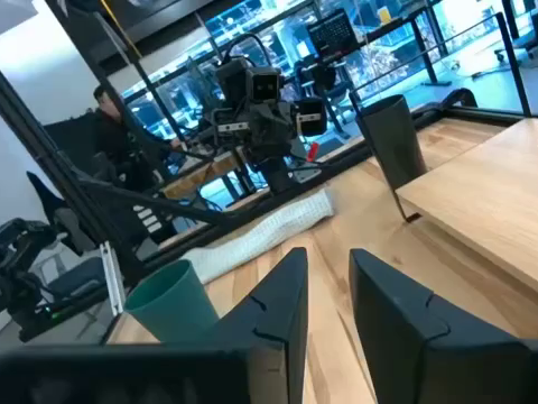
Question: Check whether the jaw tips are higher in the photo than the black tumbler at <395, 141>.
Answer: no

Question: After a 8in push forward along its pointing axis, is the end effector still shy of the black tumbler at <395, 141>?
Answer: yes

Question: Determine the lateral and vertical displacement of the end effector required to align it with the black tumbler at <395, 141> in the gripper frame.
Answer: right by 4.8in, down by 1.9in

